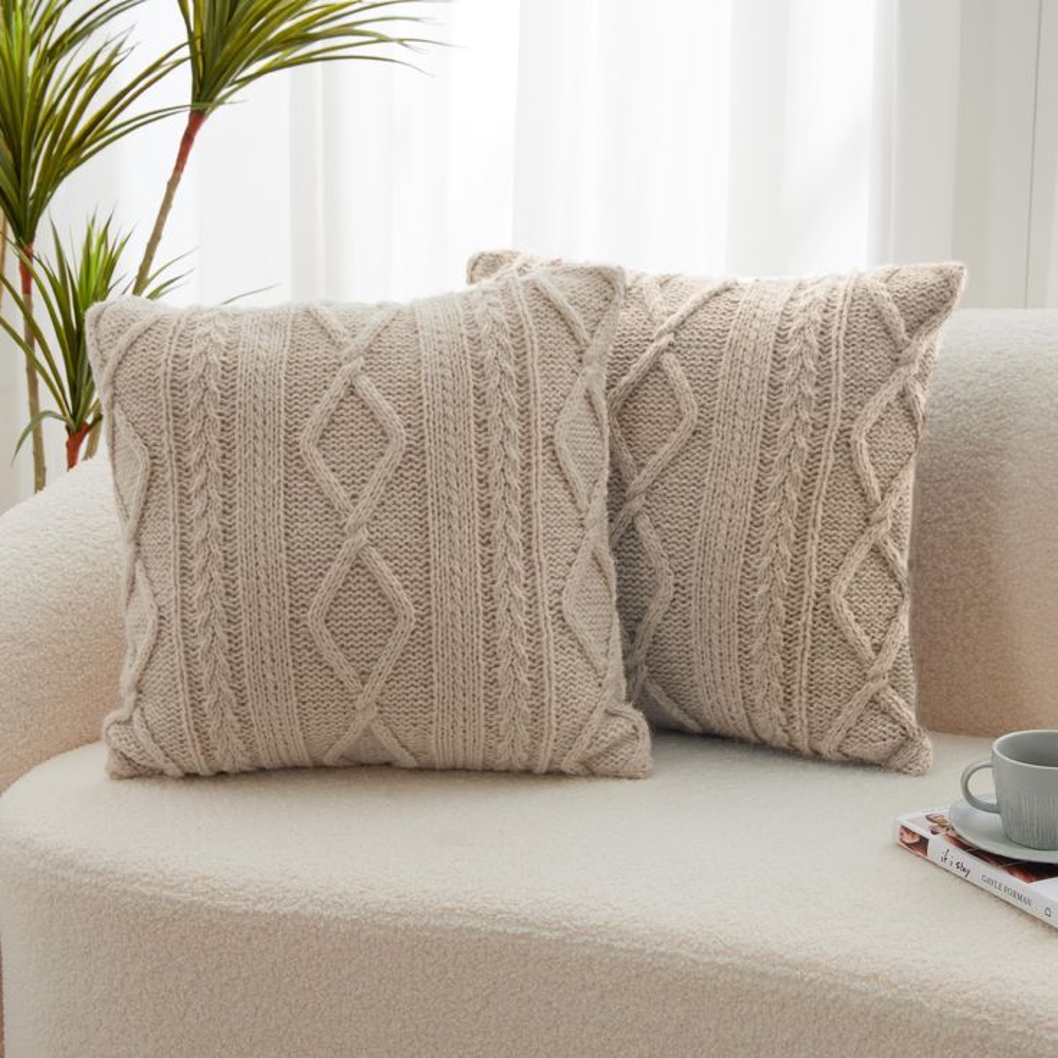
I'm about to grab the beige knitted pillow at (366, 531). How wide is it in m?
About 0.41 m.
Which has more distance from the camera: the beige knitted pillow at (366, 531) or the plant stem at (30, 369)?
The plant stem.
